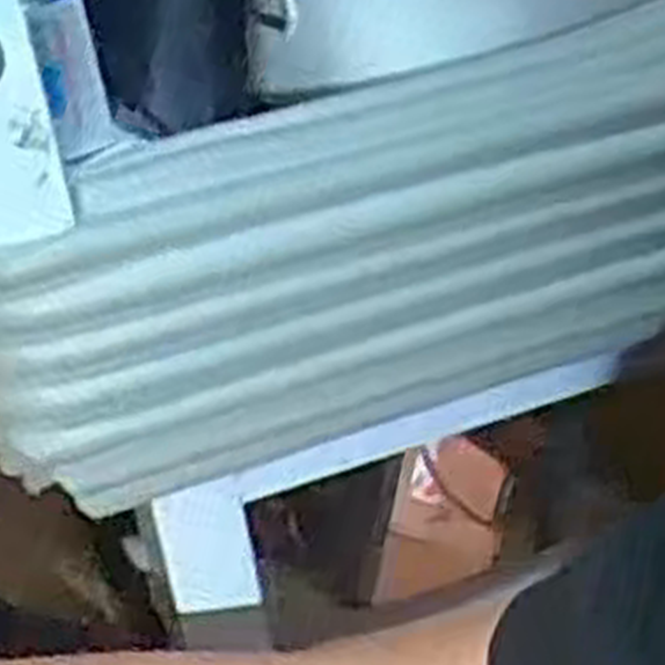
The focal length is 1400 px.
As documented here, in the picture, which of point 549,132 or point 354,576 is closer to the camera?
point 549,132

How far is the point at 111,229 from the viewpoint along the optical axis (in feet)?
1.013

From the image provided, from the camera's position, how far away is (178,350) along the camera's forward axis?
1.047 ft

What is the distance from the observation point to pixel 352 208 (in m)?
0.322

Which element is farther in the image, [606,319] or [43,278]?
[606,319]

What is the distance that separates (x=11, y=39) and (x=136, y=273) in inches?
2.23

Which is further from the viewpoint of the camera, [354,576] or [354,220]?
[354,576]

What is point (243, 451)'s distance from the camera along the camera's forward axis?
0.343 metres

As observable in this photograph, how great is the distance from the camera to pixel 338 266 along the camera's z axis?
32.3 cm

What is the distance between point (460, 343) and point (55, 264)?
10.3 cm

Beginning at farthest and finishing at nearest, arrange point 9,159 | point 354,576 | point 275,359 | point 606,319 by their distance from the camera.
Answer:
point 354,576
point 606,319
point 275,359
point 9,159

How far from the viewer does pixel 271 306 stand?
0.322 meters

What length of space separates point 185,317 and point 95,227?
0.028 m

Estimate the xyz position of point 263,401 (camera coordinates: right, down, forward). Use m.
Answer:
(-0.017, 0.017, 0.336)

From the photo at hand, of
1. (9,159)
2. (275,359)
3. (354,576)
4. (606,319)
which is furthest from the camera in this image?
(354,576)

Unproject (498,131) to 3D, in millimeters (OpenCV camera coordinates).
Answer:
(39, -47, 332)

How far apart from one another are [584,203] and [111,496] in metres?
0.134

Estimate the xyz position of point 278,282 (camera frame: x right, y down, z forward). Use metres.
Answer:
(-0.012, -0.011, 0.320)

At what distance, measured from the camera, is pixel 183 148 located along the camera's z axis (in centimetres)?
32.3

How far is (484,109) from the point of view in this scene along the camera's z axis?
0.336 m

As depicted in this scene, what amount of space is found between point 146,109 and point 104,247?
0.102 metres

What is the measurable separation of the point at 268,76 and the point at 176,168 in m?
0.082

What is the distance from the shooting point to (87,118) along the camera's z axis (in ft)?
1.303
